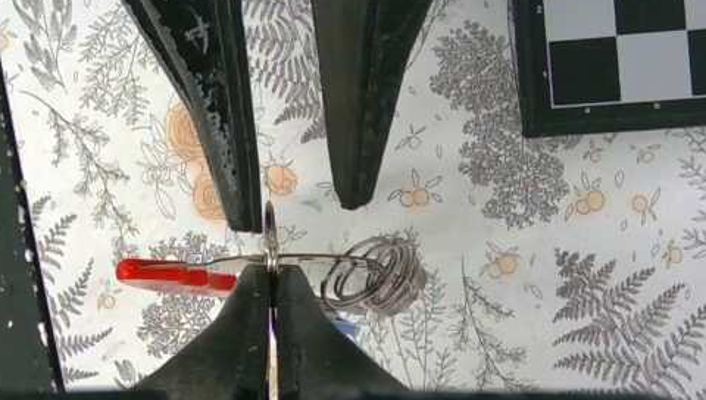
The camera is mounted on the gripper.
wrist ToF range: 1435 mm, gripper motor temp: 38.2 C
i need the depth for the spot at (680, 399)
370 mm
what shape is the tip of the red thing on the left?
rounded
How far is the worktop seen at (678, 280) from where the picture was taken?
371 mm
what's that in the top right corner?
a checkered board with a dark border
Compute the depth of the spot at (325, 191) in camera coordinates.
369 mm
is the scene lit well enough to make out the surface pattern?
yes, bright enough to see it clearly
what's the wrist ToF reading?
1435 mm
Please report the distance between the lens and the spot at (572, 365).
369 mm
